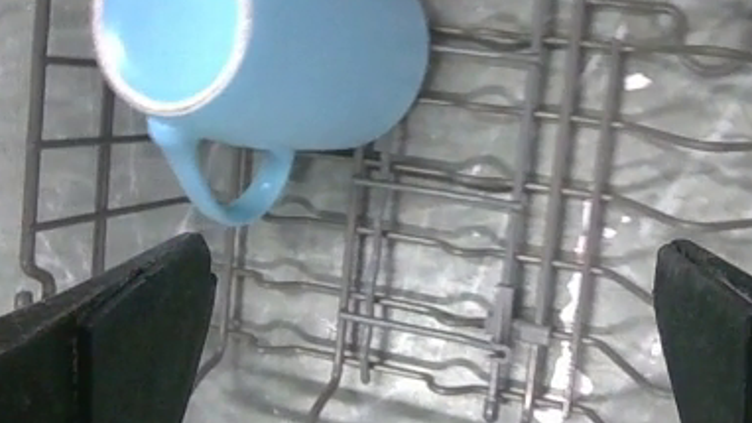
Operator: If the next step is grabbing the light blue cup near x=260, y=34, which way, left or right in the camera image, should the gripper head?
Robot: left
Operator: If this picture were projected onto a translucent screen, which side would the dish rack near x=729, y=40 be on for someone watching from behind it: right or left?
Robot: left
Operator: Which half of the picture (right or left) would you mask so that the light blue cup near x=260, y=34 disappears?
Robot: left
